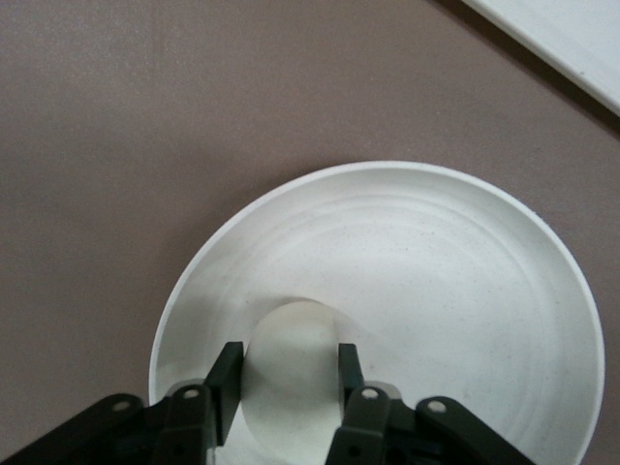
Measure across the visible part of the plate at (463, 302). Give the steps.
Real size ~ 17.5 cm
Opposite edges: (187, 267), (601, 333)
Apparent size = sqrt((601 - 187)**2 + (333 - 267)**2) = 419 px
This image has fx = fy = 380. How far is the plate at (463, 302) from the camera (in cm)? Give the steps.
Distance from the camera = focal length * real size / apparent size = 380 * 17.5 / 419 = 15.9 cm
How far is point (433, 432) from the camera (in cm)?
10.3
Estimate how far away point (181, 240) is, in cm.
17.1
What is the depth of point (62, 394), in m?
0.18
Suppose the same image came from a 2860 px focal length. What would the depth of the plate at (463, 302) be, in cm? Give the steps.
Distance from the camera = focal length * real size / apparent size = 2860 * 17.5 / 419 = 119.5 cm
